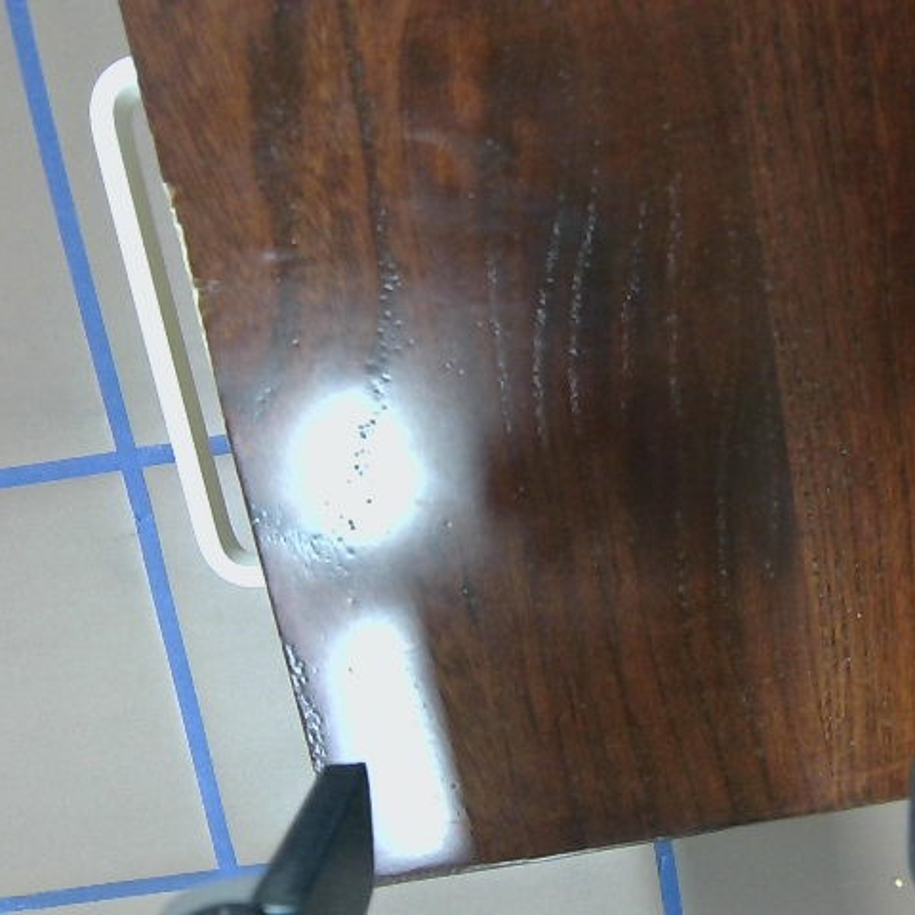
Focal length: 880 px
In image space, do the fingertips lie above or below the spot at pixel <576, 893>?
above
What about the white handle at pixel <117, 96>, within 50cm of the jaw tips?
yes
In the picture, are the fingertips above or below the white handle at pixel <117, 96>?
below
